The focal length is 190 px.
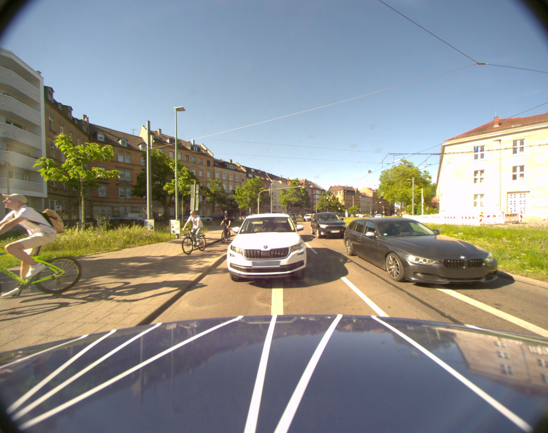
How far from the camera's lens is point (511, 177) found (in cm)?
2640

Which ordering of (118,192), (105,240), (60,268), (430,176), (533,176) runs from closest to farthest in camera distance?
(60,268)
(105,240)
(533,176)
(118,192)
(430,176)

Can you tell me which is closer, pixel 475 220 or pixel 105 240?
pixel 105 240

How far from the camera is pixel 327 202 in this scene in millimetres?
74527

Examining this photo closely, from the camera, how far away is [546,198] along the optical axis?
2458 centimetres

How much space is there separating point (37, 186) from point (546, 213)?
205ft

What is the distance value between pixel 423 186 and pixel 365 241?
210 ft

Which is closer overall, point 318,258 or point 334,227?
point 318,258

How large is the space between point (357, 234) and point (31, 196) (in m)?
34.0

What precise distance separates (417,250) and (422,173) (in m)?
66.9

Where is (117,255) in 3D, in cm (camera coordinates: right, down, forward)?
(-633, 147, 774)

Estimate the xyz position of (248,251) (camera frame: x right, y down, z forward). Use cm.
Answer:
(-55, 70, 407)

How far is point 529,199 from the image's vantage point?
1001 inches

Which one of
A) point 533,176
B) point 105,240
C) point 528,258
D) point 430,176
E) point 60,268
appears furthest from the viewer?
point 430,176

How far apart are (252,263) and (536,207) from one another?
1597 inches

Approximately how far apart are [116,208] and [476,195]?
6267 centimetres

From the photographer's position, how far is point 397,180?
199ft

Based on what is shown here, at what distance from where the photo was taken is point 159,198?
3283 cm

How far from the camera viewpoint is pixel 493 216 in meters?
19.0

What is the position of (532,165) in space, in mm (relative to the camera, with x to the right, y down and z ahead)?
(33819, -7006, 25237)

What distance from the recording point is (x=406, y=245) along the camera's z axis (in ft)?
14.8

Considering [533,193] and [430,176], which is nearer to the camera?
[533,193]

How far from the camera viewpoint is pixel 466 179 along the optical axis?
2918cm
